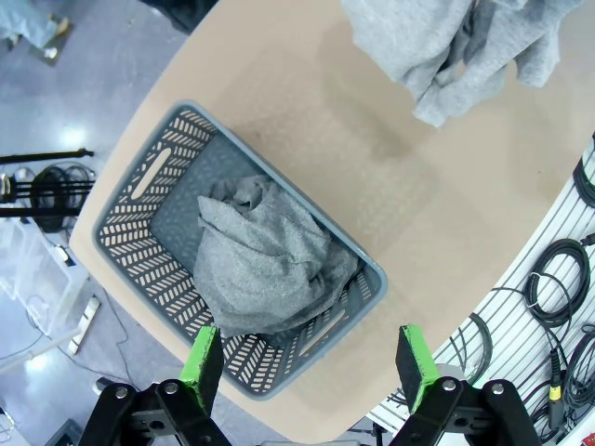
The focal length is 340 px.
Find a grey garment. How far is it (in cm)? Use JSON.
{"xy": [271, 269], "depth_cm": 39.1}
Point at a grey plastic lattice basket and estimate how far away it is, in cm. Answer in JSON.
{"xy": [147, 237], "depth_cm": 47.4}
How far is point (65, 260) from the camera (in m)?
1.439
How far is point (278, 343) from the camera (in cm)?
48.2
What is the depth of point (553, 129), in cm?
38.9
